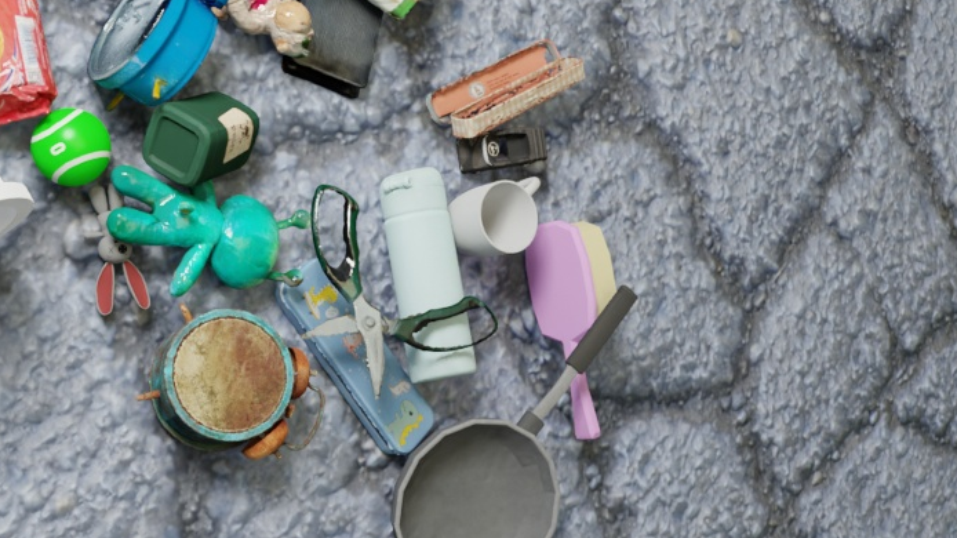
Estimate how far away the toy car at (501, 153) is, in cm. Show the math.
Opposite edges: (456, 155), (545, 143)
Physical size: about 9.2 cm
Size in pixels = sqrt((545 - 456)^2 + (155 - 143)^2) = 90 px
Focal length: about 1270 px
Distance = focal length * physical size / size in pixels = 1270 * 9.2 / 90 = 129.8 cm
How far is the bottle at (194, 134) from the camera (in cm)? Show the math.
Opposite edges: (143, 140), (256, 140)
Physical size: about 10.0 cm
Size in pixels = 256 - 143 = 113 px
Distance = focal length * physical size / size in pixels = 1270 * 10.0 / 113 = 112.4 cm
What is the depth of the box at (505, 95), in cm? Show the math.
Opposite edges: (438, 123), (576, 57)
Physical size: about 16.0 cm
Size in pixels = sqrt((576 - 438)^2 + (123 - 57)^2) = 153 px
Distance = focal length * physical size / size in pixels = 1270 * 16.0 / 153 = 132.8 cm
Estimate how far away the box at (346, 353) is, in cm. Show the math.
Opposite edges: (297, 272), (420, 442)
Physical size: about 20.0 cm
Size in pixels = sqrt((420 - 297)^2 + (442 - 272)^2) = 210 px
Distance = focal length * physical size / size in pixels = 1270 * 20.0 / 210 = 121.0 cm
